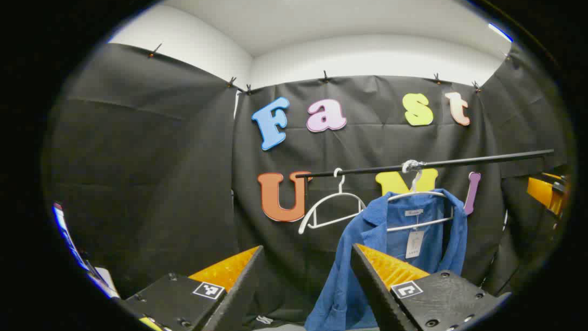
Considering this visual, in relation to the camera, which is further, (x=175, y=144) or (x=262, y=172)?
(x=262, y=172)

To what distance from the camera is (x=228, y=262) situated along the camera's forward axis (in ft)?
0.335

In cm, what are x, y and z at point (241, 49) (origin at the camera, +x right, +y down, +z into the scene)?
(-84.7, -200.8, 197.5)

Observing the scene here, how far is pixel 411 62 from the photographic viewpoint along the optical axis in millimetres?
1140

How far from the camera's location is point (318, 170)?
2.989 feet

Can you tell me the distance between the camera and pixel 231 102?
1099mm

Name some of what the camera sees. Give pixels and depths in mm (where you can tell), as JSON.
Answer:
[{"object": "black rail", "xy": [425, 165], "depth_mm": 330}, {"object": "white hanger", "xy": [414, 192]}, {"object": "blue shirt", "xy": [392, 245], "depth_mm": 340}, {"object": "empty hanger", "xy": [333, 205]}]

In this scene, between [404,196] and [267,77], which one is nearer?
[404,196]

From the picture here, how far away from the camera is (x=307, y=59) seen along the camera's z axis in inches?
68.89

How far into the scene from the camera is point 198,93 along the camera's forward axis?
34.12 inches

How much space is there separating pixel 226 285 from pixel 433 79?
4.623 feet

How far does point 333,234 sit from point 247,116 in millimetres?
991

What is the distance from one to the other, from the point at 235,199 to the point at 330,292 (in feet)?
2.683

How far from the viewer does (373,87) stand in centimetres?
90.7

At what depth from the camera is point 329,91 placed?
100.3cm

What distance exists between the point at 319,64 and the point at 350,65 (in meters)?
0.372

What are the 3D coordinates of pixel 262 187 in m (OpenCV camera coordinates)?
(-0.184, 0.140, 0.978)

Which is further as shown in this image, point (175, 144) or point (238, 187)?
point (238, 187)
